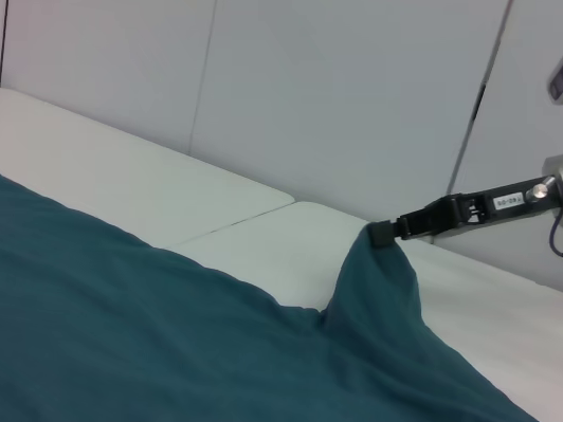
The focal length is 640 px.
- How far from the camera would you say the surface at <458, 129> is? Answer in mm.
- 770 mm
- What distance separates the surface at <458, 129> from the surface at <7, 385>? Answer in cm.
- 58.3 cm
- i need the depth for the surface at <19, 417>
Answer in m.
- 0.330 m
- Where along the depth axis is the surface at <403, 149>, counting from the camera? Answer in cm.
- 80.1 cm
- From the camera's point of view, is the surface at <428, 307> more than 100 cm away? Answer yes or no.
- no
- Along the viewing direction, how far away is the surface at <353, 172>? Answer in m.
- 0.831 m
